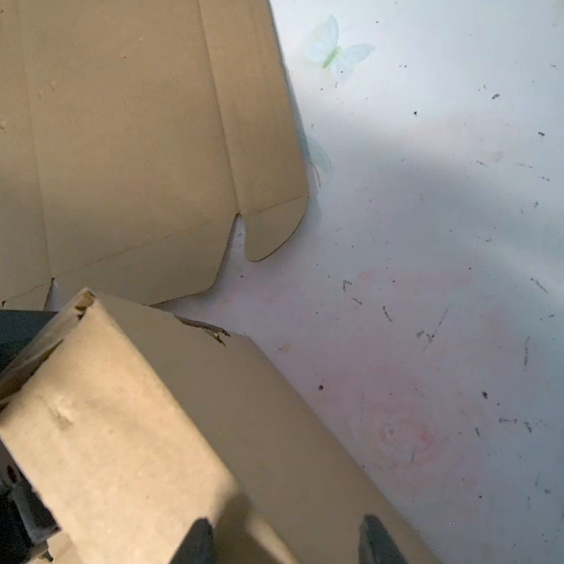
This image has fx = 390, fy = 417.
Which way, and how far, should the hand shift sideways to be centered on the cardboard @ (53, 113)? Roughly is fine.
18 cm left
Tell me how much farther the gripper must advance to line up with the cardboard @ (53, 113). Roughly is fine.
30 cm
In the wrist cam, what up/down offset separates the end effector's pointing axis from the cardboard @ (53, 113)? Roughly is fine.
8 cm up
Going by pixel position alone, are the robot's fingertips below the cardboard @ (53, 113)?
yes
